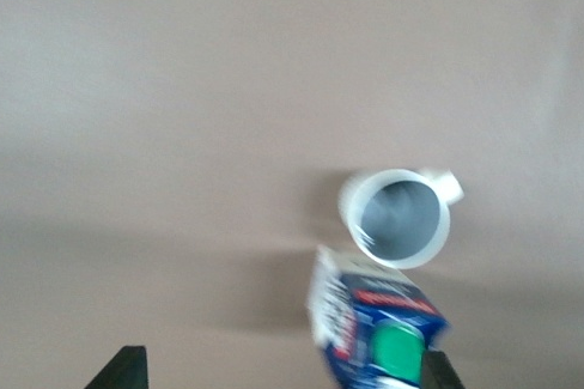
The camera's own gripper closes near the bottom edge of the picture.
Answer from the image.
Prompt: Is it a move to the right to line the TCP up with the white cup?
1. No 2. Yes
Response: 2

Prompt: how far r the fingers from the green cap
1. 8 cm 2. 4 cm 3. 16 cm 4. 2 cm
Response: 3

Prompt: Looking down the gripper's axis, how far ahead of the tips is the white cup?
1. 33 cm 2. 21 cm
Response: 1

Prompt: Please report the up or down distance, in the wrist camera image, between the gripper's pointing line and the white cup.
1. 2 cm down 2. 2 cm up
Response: 2

